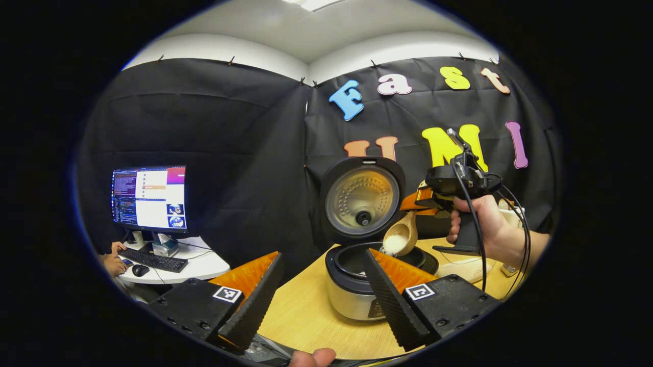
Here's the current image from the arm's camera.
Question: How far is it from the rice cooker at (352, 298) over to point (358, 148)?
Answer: 82.0cm.

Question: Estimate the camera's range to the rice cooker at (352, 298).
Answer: 20.8cm.

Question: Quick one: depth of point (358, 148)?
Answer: 87.7cm.

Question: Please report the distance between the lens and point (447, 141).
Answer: 58.0cm.

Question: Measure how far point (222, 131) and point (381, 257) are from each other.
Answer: 89.3cm.

